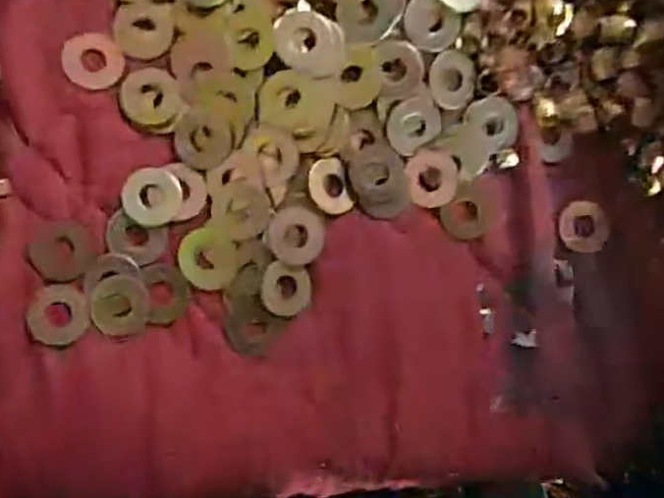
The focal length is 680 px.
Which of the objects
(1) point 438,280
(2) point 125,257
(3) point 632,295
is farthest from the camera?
(3) point 632,295

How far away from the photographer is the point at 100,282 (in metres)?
0.276

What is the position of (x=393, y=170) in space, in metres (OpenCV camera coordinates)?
(0.026, -0.034, 0.305)

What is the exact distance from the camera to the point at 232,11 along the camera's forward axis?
11.54 inches

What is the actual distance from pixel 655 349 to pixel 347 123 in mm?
192

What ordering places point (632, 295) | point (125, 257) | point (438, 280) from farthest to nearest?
point (632, 295) → point (438, 280) → point (125, 257)

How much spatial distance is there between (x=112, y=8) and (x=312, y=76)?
8.9cm

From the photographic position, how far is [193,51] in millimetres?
289

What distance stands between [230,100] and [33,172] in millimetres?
85

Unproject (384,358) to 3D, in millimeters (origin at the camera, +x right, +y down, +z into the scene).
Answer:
(23, 49, 303)

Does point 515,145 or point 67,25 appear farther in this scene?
point 515,145

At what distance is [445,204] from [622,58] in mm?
103

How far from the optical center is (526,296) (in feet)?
1.037

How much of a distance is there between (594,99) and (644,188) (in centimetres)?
4.9

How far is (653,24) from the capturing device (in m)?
0.317

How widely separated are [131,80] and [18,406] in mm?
141

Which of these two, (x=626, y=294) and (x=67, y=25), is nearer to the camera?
(x=67, y=25)

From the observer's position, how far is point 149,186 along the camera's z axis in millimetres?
280

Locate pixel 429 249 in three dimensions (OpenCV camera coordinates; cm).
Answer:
(4.3, 0.1, 30.8)

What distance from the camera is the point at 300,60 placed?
0.947 feet

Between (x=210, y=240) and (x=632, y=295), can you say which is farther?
(x=632, y=295)

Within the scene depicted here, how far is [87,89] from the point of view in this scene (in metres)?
0.279

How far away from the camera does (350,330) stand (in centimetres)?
30.2
